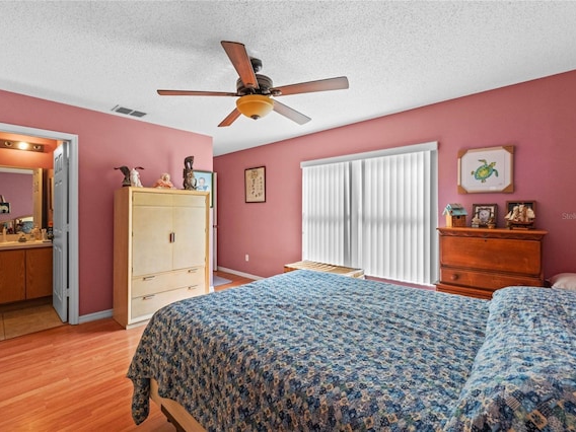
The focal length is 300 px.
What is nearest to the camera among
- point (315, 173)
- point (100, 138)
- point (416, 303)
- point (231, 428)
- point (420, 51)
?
point (231, 428)

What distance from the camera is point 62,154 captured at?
322 cm

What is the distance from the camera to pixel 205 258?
379 cm

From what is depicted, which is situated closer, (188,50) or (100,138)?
(188,50)

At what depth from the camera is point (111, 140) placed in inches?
134

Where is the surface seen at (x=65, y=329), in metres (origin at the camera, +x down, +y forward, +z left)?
(1.21, 3.04, 2.38)

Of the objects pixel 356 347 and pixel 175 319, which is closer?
pixel 356 347

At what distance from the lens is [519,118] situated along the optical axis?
2.77 meters

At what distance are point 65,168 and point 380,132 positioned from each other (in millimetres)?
3647

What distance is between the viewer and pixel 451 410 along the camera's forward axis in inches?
34.9

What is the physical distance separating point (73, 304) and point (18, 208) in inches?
75.9

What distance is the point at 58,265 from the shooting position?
11.1 ft

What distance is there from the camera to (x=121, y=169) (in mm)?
3301

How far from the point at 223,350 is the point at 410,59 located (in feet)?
7.78

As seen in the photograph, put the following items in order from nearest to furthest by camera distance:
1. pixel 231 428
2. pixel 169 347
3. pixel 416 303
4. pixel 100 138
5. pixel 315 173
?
1. pixel 231 428
2. pixel 169 347
3. pixel 416 303
4. pixel 100 138
5. pixel 315 173

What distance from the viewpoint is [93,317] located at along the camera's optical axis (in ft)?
10.8

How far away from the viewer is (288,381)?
42.7 inches

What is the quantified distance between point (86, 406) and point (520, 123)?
13.4 feet

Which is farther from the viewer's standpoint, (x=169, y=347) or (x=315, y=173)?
(x=315, y=173)

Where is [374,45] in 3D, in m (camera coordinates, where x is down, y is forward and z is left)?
(-1.19, 2.09, -0.60)

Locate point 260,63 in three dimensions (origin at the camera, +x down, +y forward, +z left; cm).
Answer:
(-111, 215, 21)

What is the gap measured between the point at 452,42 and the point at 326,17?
937 millimetres

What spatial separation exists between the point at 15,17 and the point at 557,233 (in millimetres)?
4219
